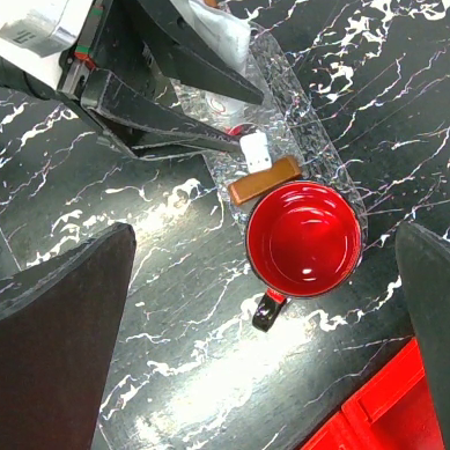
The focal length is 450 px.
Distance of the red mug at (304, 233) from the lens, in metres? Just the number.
0.374
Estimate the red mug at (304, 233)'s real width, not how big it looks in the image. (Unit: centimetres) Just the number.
8.7
